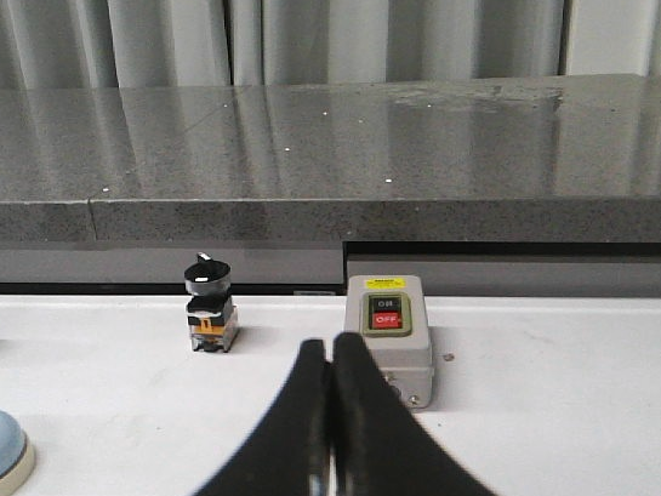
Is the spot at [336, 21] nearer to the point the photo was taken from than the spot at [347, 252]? No.
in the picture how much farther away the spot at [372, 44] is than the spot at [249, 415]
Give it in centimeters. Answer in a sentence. The front-to-back separation from the spot at [249, 415] back to the spot at [372, 44] is 65.6 cm.
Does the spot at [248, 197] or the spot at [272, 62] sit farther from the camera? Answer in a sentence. Of the spot at [248, 197] and the spot at [272, 62], the one sitting further away is the spot at [272, 62].
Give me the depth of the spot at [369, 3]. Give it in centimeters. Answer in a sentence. The estimated depth of the spot at [369, 3] from the camera is 103.7 cm.
